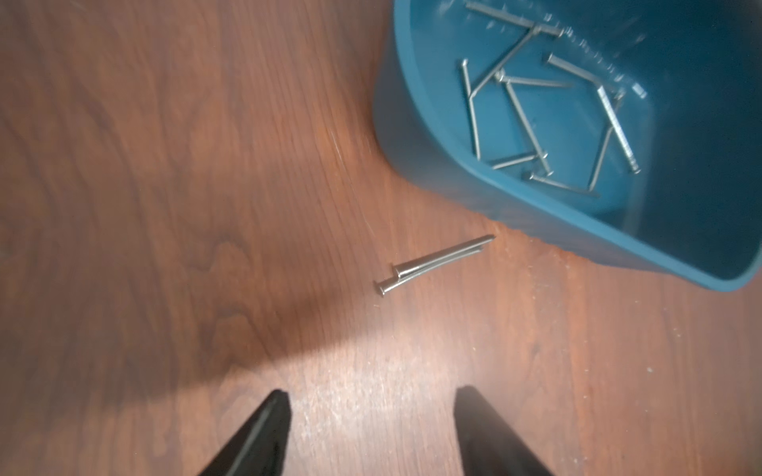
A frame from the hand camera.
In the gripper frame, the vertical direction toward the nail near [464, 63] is up.
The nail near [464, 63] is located 7 inches from the end effector's fingertips.
